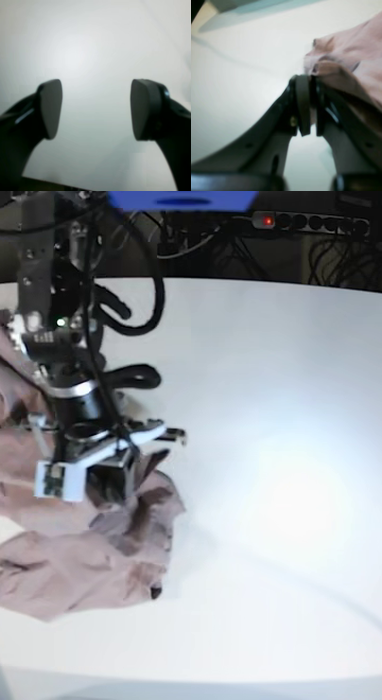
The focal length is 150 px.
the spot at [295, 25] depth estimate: 43.5 centimetres.
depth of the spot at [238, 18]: 59.2 centimetres.
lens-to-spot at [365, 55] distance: 28.0 centimetres.
